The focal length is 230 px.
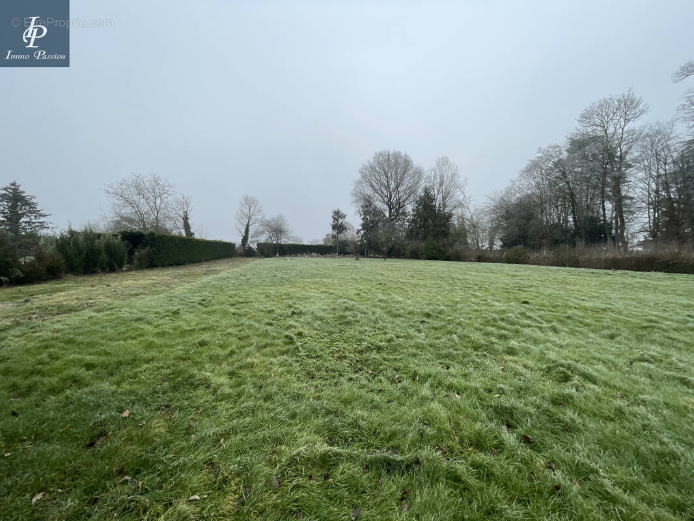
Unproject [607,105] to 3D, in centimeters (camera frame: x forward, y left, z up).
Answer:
(1772, -1996, 1192)

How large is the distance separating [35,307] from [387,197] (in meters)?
30.7

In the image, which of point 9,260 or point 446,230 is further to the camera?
point 446,230

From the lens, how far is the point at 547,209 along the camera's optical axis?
22.3m

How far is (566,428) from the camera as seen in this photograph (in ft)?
6.48

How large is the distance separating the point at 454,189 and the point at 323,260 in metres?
19.5

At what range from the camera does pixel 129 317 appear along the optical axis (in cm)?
415

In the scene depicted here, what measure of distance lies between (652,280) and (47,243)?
2342 cm

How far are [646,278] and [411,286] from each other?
999cm

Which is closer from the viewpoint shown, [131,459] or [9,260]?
[131,459]

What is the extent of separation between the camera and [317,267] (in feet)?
46.4

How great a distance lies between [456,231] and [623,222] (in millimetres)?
12469

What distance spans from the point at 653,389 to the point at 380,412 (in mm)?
2913

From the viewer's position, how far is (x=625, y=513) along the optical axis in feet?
4.37

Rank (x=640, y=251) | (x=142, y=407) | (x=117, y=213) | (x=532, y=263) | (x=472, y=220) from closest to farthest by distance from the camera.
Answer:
(x=142, y=407) → (x=640, y=251) → (x=532, y=263) → (x=117, y=213) → (x=472, y=220)

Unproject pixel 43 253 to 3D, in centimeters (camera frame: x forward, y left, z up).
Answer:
(799, 1051, 24)

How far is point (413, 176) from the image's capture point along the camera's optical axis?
99.5 ft

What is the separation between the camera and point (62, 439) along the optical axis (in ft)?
5.75

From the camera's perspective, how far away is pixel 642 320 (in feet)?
14.4

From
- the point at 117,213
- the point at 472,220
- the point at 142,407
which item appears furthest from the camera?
the point at 472,220

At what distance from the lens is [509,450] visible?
5.86ft

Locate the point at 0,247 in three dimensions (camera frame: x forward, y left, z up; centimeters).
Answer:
(699, 1048, 40)

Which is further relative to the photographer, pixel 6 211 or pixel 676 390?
pixel 6 211
